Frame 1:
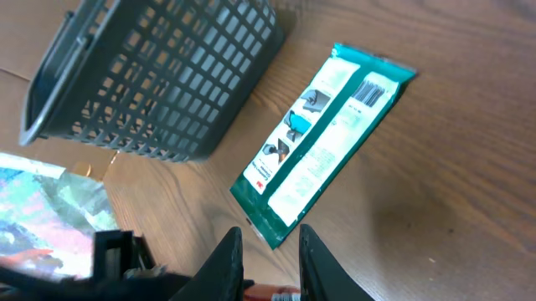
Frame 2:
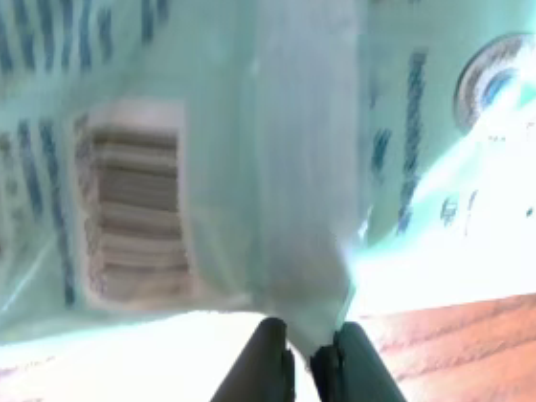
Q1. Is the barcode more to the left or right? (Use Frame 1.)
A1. right

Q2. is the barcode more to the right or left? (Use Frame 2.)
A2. left

